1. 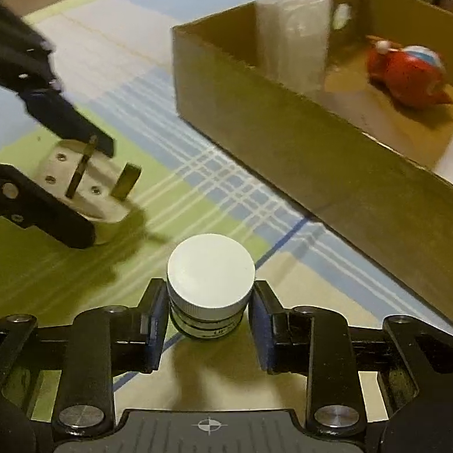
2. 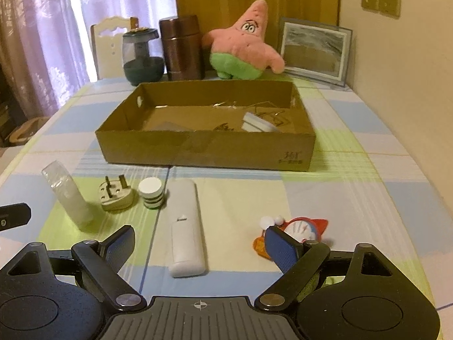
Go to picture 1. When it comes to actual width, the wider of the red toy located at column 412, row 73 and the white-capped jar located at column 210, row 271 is the red toy.
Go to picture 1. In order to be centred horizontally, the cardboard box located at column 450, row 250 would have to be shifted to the left.
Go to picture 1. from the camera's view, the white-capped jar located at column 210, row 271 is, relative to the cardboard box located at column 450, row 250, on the left.
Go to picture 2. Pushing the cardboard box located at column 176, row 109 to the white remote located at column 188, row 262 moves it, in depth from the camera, closer
